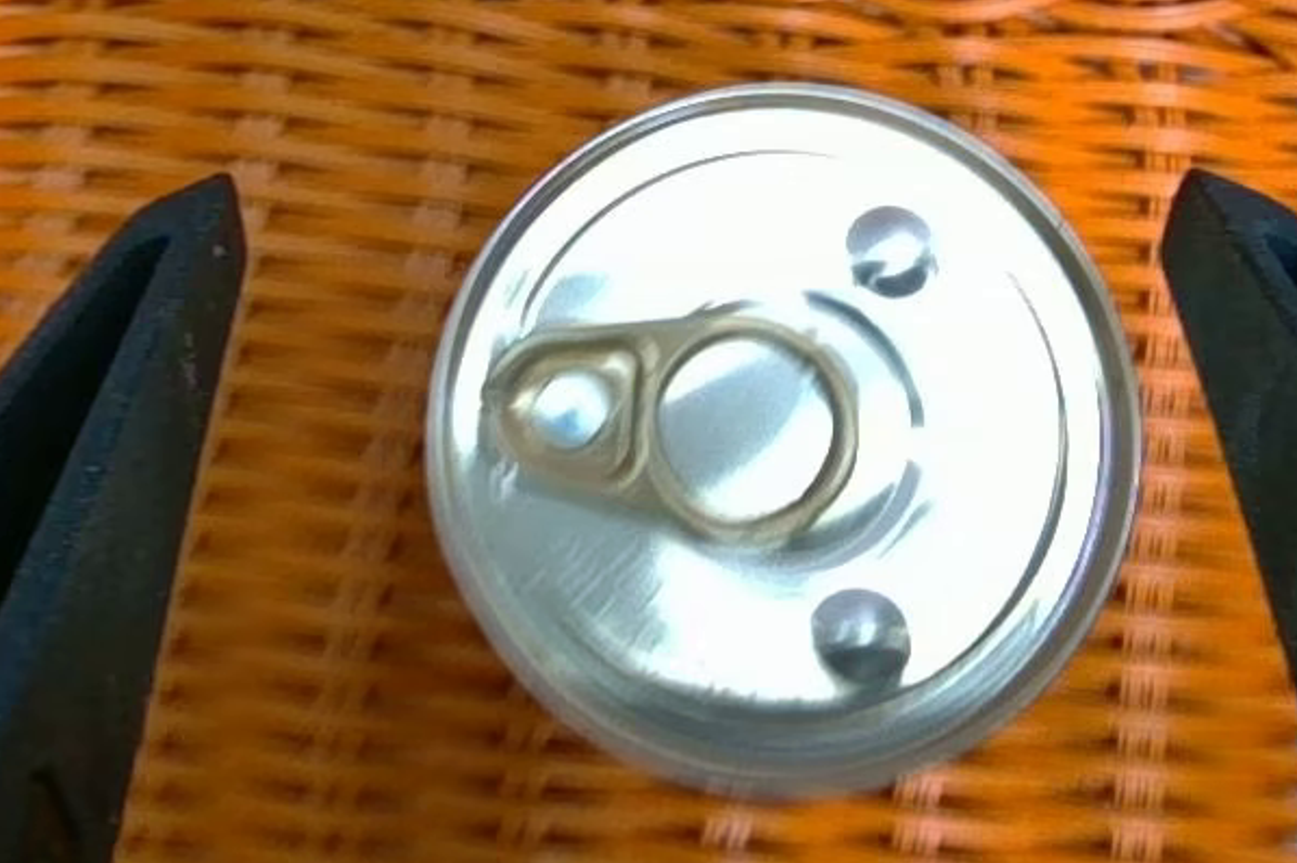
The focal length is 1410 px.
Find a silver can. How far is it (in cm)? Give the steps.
Position in the image: (784, 432)
Edge pixels: (623, 124), (939, 757)
Span in the image = √((939 − 623)² + (757 − 124)²) = 707 px
Actual span ≈ 6.9 cm
Depth = focal length × actual span ÷ span in the image = 1410 × 6.9 ÷ 707 = 13.8 cm
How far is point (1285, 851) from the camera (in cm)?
16.6
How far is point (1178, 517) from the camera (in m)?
0.173
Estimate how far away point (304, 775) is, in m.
0.172
